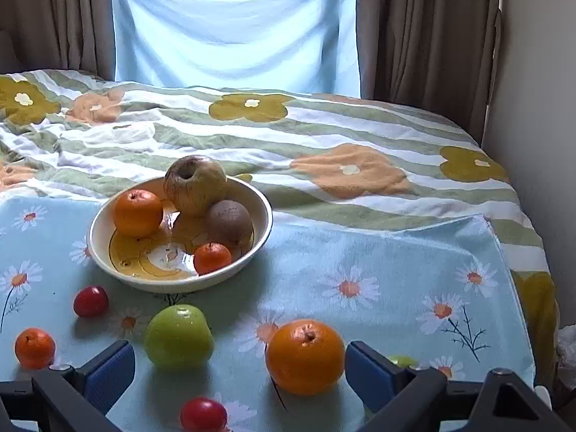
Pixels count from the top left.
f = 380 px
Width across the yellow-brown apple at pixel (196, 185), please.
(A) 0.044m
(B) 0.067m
B
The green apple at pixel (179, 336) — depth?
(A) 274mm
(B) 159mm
A
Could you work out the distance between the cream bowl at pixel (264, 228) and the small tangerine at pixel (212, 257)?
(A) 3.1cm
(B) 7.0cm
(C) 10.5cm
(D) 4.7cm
B
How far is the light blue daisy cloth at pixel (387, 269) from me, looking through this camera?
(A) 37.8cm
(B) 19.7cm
A
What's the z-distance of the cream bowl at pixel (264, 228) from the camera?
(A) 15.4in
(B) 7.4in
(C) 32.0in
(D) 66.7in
A
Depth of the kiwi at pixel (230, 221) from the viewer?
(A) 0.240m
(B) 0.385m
B
